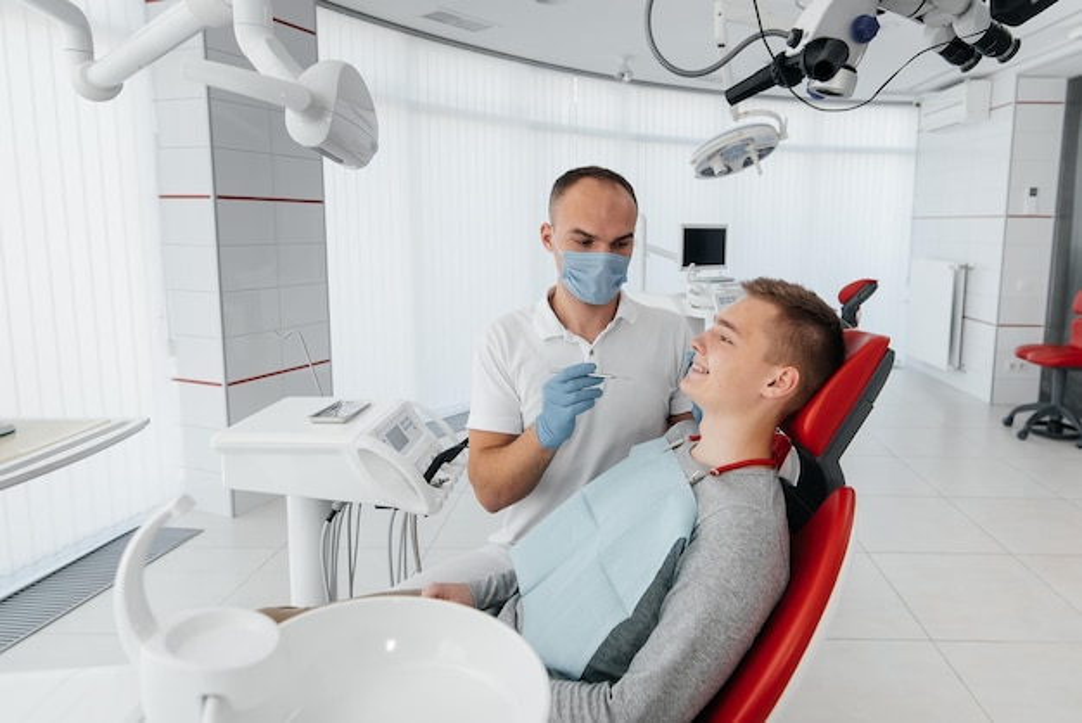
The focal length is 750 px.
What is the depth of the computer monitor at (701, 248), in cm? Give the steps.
Edge pixels: (681, 245), (726, 245)
Real size ≈ 29.5 cm
Size in pixels = 726 - 681 = 45 px
Distance from the camera = focal length × real size / size in pixels = 750 × 29.5 / 45 = 491.7 cm
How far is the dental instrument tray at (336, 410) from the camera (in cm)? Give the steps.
Edge pixels: (310, 419), (370, 403)
Real size ≈ 13.7 cm
Size in pixels = √((370 - 310)² + (419 - 403)²) = 62 px
Distance from the camera = focal length × real size / size in pixels = 750 × 13.7 / 62 = 165.7 cm
